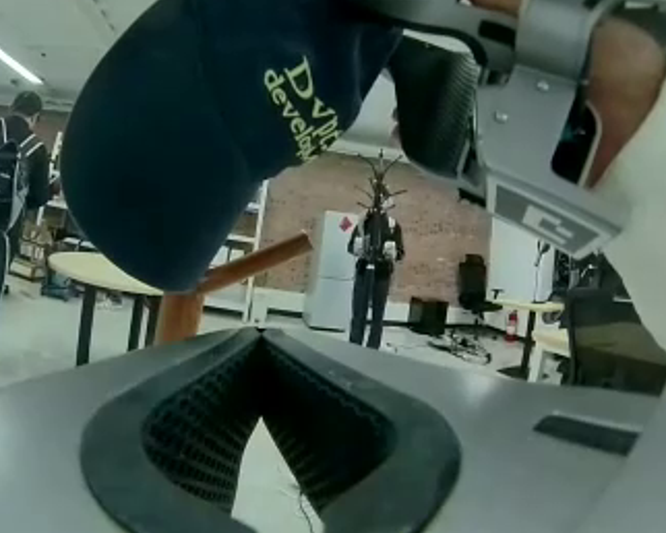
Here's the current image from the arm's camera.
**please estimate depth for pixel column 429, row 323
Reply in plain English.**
The camera depth at pixel column 429, row 323 is 4.64 metres.

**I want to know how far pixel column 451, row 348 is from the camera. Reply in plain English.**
By my estimate, pixel column 451, row 348 is 3.86 metres from the camera.

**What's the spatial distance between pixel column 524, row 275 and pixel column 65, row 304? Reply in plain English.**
From pixel column 524, row 275 to pixel column 65, row 304 it is 5.81 metres.

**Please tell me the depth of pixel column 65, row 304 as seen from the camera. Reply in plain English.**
The estimated depth of pixel column 65, row 304 from the camera is 2.49 metres.

